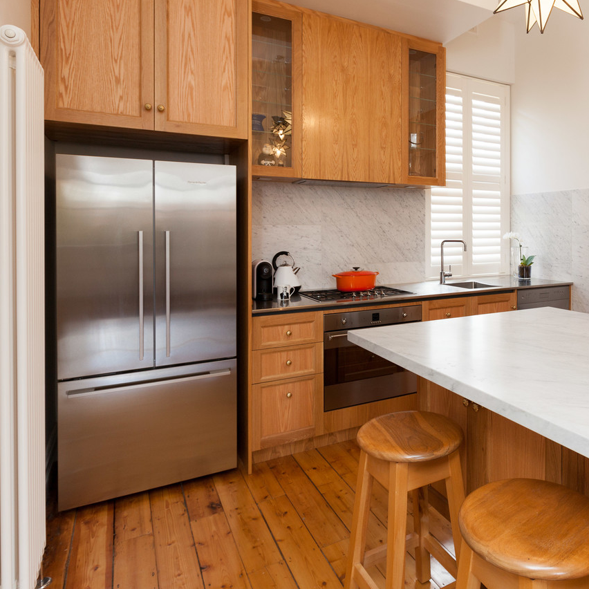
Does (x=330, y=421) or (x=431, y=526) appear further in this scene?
(x=330, y=421)

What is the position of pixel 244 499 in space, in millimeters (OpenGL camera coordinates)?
(-257, -1048, -2146)

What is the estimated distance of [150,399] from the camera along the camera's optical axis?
6.89ft

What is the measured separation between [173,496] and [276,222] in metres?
1.87

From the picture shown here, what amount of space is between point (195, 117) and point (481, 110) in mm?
3028

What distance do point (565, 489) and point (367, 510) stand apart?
0.60 meters

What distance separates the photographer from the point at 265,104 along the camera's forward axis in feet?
8.42

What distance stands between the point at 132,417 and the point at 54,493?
65 centimetres

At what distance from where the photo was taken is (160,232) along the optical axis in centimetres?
205

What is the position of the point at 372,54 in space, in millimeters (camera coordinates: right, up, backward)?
(541, 1655, -2815)

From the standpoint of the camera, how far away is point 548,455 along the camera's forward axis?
1.23 m

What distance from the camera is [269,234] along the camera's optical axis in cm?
302

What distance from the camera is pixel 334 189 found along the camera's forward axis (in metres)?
3.23

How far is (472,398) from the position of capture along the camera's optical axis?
1015 mm

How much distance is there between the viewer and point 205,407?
7.37 feet

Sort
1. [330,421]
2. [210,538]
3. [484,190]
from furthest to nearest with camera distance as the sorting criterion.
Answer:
[484,190], [330,421], [210,538]

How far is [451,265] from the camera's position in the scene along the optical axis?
385 cm

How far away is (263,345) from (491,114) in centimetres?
333

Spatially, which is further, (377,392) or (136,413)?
(377,392)

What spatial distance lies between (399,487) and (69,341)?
5.12ft

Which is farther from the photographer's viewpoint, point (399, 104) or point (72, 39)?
point (399, 104)

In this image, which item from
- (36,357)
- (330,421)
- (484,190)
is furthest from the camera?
(484,190)

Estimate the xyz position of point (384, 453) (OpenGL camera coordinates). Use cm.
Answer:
(26, -46, -122)
